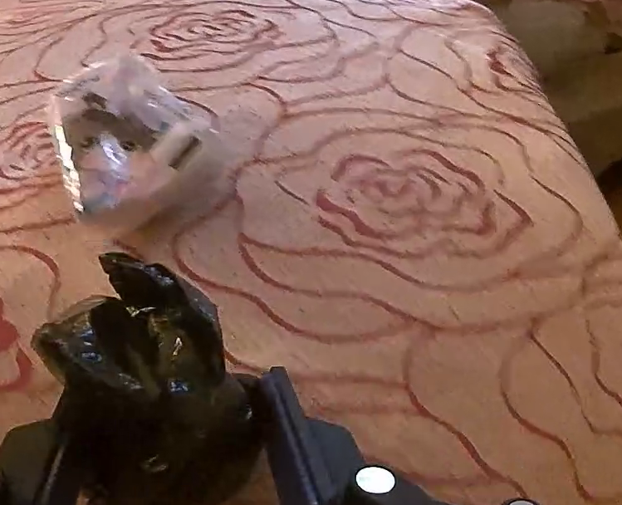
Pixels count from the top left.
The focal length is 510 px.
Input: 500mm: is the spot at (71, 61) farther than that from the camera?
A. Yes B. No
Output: B
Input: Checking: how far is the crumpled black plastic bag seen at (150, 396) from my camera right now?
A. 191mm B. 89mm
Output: B
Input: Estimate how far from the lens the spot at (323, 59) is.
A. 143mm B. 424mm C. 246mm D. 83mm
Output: C
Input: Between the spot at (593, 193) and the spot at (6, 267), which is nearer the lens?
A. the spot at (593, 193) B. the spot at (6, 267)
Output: B
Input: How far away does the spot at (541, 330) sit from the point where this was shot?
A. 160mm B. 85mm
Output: A
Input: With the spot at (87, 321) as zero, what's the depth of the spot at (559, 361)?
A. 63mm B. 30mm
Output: A
